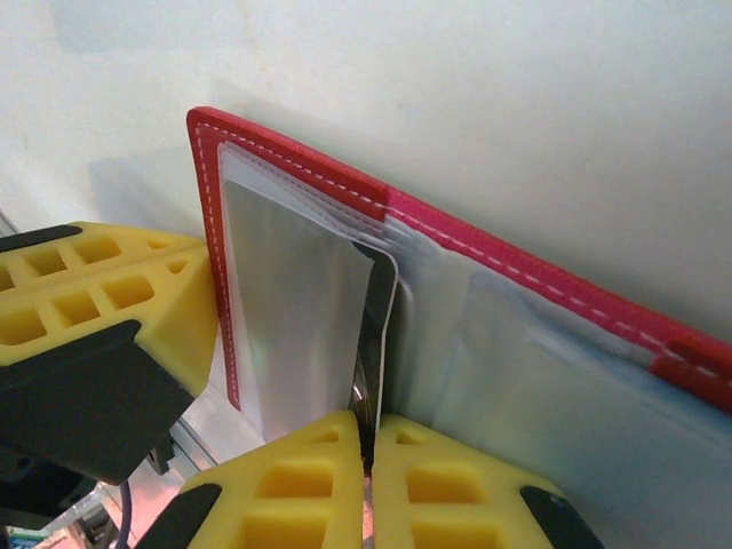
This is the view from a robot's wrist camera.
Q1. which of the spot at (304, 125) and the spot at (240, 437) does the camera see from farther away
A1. The spot at (240, 437).

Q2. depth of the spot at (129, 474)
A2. 128 millimeters.

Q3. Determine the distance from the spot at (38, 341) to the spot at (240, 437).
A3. 99 millimeters.

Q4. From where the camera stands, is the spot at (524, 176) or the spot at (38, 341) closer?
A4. The spot at (524, 176).

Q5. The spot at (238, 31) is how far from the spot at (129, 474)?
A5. 121 millimeters.

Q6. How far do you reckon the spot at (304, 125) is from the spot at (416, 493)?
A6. 70 millimeters.

